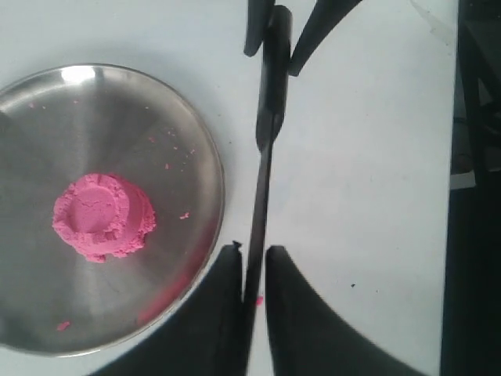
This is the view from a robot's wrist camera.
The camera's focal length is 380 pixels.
Operator: Across, is the dough bigger than 40 millimeters? True or false?
Robot: true
Operator: Is it the plate or the dough that's closer to the camera? Reply in plain English.
Robot: The dough is in front.
